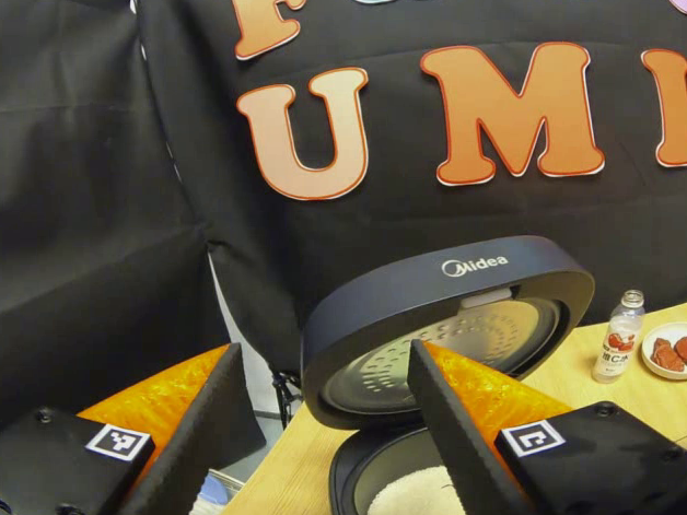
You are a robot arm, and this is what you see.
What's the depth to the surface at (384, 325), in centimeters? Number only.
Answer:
18.5
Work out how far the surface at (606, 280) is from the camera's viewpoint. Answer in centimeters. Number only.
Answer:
62.5
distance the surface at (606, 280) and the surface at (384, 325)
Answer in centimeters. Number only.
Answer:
71.9
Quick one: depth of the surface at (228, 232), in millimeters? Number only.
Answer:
955
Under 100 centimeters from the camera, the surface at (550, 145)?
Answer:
yes
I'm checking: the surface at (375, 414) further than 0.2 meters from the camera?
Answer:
yes
